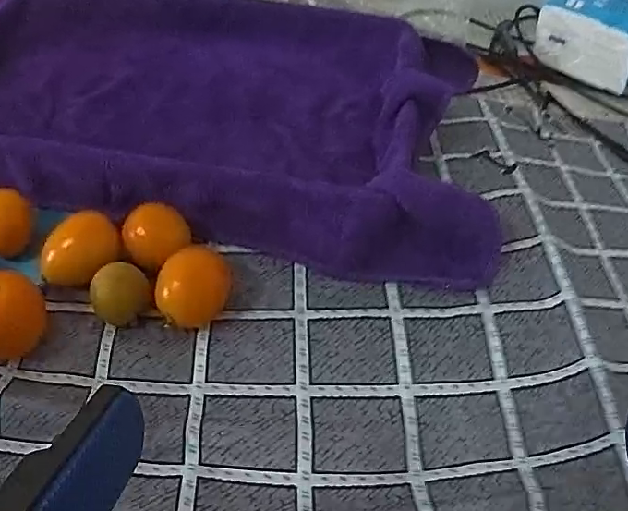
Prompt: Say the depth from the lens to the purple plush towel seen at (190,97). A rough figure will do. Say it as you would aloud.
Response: Thirty-five centimetres

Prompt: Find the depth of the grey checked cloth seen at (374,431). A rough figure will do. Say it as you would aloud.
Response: Twenty-one centimetres

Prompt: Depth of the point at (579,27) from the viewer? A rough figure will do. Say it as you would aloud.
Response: Forty-one centimetres

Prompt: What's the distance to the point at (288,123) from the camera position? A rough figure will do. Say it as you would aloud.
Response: Thirty-four centimetres

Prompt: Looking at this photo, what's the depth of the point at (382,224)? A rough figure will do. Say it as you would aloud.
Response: Twenty-six centimetres

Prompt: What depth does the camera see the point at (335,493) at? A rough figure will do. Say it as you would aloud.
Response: Twenty centimetres

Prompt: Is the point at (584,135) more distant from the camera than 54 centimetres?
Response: No

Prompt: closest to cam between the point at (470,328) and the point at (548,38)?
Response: The point at (470,328)

